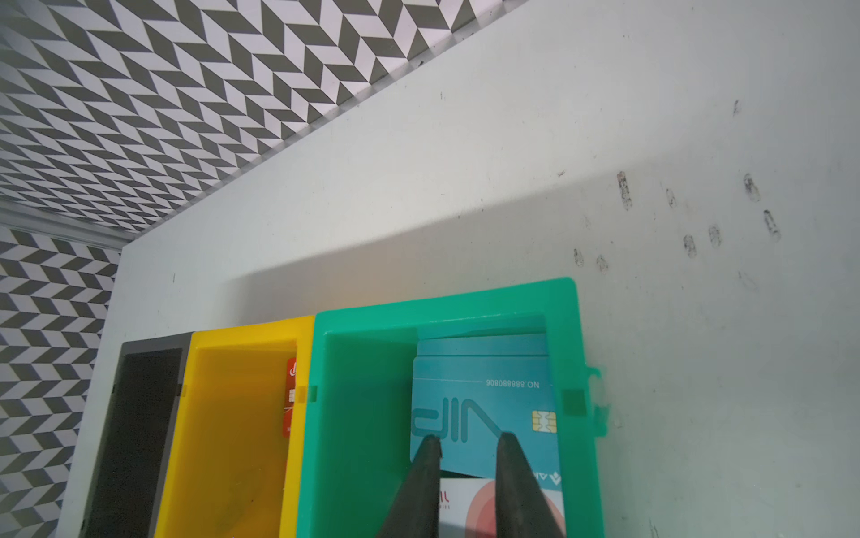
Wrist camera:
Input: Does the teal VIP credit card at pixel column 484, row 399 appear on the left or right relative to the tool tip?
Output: Right.
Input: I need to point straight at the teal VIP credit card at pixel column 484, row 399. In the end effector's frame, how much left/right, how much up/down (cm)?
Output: 1.5 centimeters to the right; 3.4 centimeters down.
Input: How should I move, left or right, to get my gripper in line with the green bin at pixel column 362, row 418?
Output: Left.
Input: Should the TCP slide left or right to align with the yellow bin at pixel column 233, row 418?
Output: Left.
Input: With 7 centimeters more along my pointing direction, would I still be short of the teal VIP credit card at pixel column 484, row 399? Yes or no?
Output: No.
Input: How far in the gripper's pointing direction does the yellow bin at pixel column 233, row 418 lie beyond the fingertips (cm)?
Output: 7.8 centimeters.
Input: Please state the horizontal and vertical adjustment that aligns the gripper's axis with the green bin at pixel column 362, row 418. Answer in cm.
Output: 4.6 centimeters to the left; 3.6 centimeters down.
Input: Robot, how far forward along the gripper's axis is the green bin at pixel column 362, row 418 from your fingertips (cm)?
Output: 4.1 centimeters.
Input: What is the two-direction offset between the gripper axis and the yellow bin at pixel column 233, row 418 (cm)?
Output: 14.8 centimeters to the left; 8.1 centimeters down.
